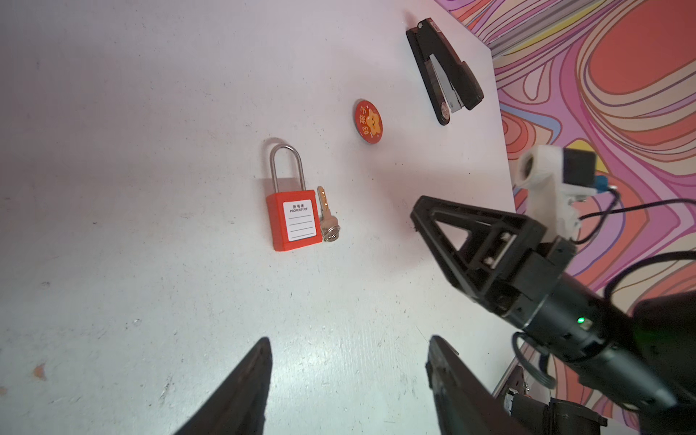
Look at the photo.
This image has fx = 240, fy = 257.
(1) In a depth map from this camera where larger values mean farther, would the lock have a larger value than the black stapler?
Solution: No.
(2) To line the black stapler up horizontally with the key at pixel [330, 222] in the image, which way should it slide, right or left?
Solution: Left.
(3) To get the black stapler sliding toward the key at pixel [330, 222], which side of it do I hit, left or right, camera view?
Solution: Right.
(4) Would the lock lead if the lock and the round red badge got reeled in toward the camera together?
Solution: Yes.
(5) Answer true or false: in the wrist camera view, the gripper is to the left of the lock.
Solution: False.
(6) Pulled directly away from the camera, would the black stapler lead the way ahead of the key at pixel [330, 222]?
Solution: Yes.
